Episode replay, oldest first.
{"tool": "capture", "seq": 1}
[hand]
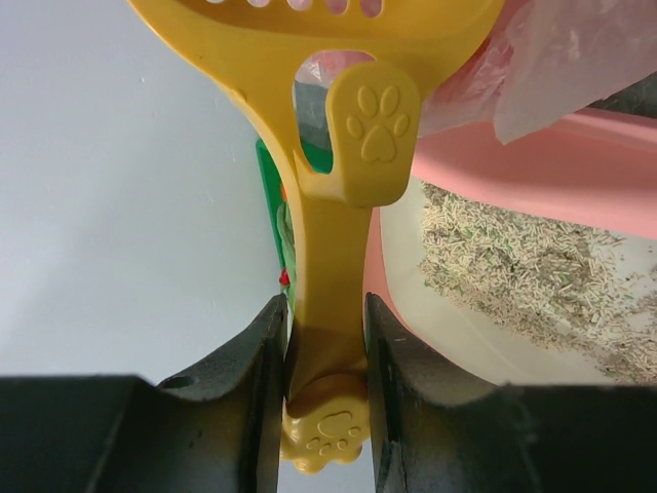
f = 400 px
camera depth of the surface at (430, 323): 46.4cm
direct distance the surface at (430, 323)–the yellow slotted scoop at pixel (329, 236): 38.8cm
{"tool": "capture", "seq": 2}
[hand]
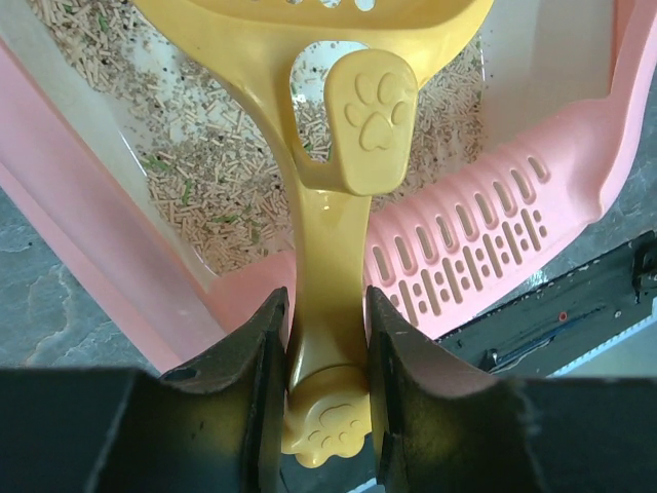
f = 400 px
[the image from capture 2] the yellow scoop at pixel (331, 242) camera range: 11.1cm
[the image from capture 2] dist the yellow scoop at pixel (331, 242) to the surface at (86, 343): 20.2cm
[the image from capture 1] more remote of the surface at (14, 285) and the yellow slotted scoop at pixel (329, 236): the surface at (14, 285)
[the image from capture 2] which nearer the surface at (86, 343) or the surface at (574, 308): the surface at (86, 343)
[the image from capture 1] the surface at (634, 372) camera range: 35.2cm
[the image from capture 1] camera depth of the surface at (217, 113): 57.2cm
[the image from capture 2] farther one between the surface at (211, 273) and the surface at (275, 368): the surface at (211, 273)
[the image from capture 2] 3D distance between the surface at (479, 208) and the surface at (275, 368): 13.6cm
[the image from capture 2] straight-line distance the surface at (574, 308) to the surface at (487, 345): 11.0cm
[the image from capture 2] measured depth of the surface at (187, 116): 21.7cm
